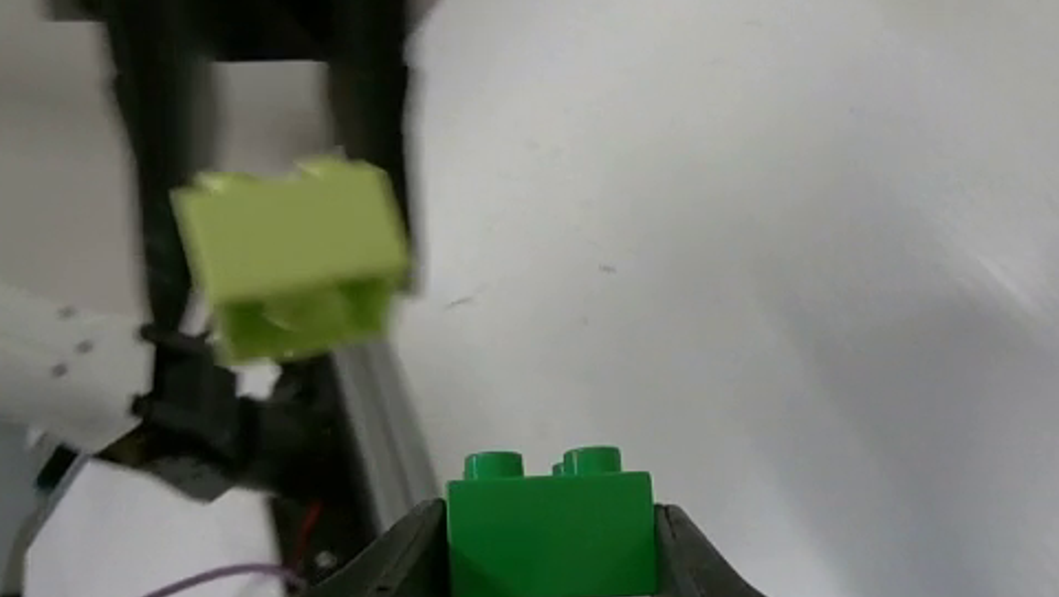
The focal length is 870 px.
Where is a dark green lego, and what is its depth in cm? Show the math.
Location: (562, 538)
Opposite edges: (450, 532), (652, 519)
Apparent span = sqrt((652 - 450)**2 + (532 - 519)**2) = 202 px
Actual span ~ 3.0 cm
Depth = focal length * actual span / apparent span = 870 * 3.0 / 202 = 12.9 cm
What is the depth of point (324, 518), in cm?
56.5
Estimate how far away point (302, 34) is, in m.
0.195
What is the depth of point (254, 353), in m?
0.143
